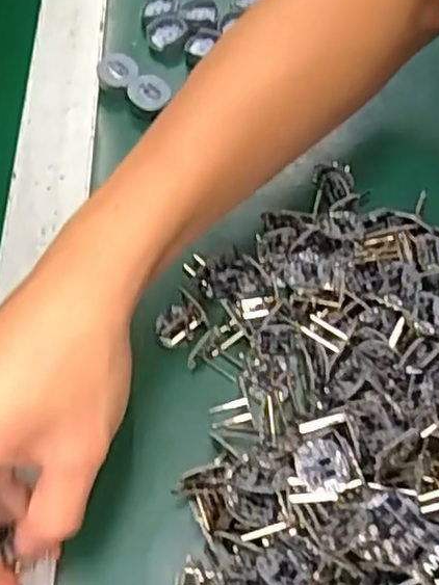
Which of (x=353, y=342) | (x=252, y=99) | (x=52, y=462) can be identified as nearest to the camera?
(x=52, y=462)

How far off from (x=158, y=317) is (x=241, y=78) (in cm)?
13.9

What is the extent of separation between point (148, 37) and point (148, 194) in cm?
24.3

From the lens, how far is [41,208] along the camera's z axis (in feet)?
1.390

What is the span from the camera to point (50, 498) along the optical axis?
27.1cm

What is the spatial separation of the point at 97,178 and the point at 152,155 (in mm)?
149

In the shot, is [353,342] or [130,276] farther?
[353,342]

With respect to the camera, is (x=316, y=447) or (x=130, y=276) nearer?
(x=130, y=276)

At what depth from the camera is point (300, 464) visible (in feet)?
1.025

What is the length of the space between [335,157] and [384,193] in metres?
0.044

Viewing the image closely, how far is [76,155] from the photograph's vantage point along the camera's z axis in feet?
1.461

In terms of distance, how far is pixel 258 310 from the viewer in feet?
1.248

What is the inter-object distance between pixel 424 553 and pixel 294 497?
0.185 feet

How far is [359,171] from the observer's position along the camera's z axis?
424 mm

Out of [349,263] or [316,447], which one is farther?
[349,263]

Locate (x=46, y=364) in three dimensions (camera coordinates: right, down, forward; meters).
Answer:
(-0.063, 0.026, 0.260)

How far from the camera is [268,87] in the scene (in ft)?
0.979

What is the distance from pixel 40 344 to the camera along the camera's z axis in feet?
0.861

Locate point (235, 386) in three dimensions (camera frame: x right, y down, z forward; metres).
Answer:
(0.008, 0.047, 0.361)

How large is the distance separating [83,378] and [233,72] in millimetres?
145

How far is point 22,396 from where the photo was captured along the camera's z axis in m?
0.253

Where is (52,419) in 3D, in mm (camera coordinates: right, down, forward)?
(-60, 46, 259)

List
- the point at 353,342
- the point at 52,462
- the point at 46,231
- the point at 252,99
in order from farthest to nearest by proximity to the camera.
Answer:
the point at 46,231 → the point at 353,342 → the point at 252,99 → the point at 52,462
